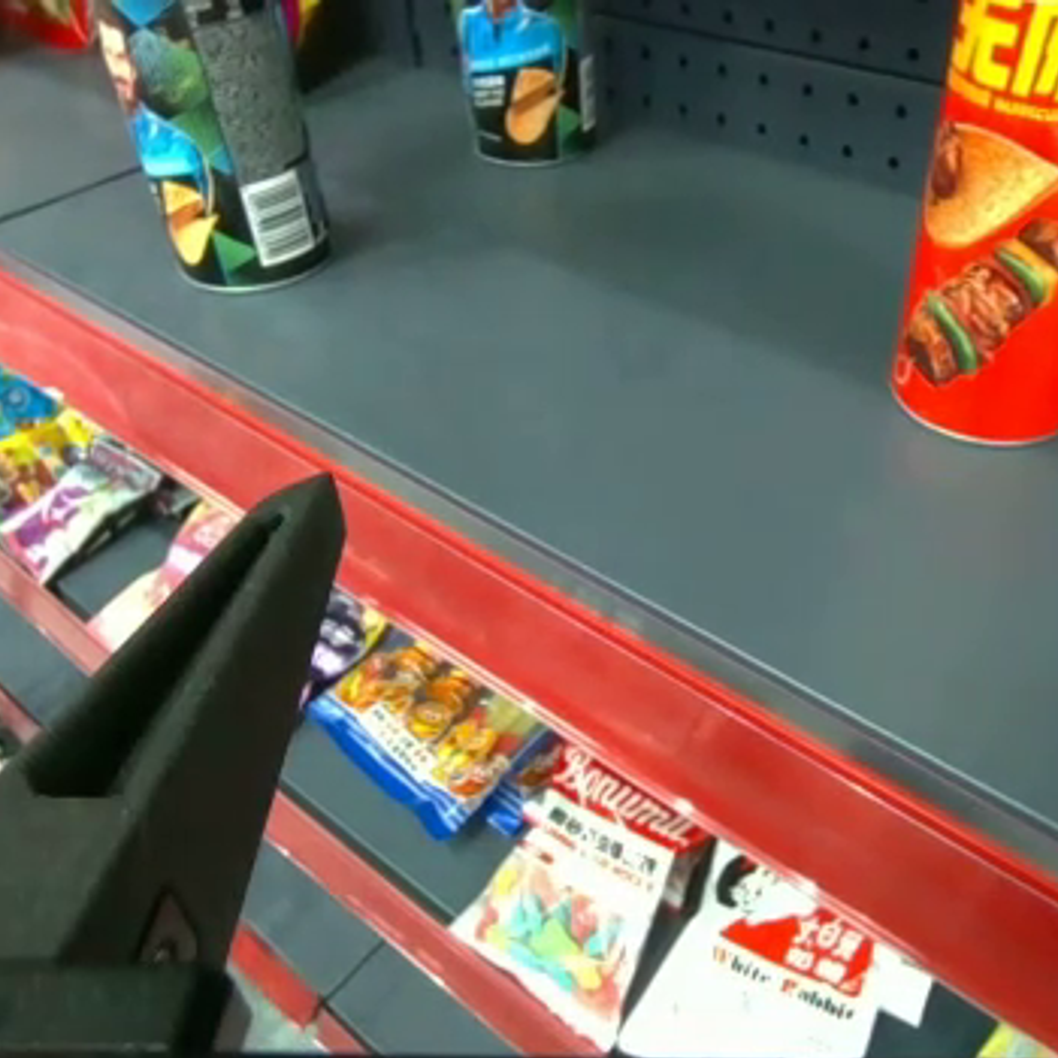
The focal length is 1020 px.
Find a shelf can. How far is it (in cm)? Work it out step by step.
Location: (554, 64)
Edge pixels: (466, 87), (595, 69)
Size in the image = √((595 - 466)² + (87 - 69)²) = 130 px
Physical size ≈ 6.3 cm
Depth = focal length · physical size / size in the image = 1020 · 6.3 / 130 = 49.4 cm
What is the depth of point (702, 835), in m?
0.64
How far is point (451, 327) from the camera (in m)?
0.39
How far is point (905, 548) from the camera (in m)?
0.30
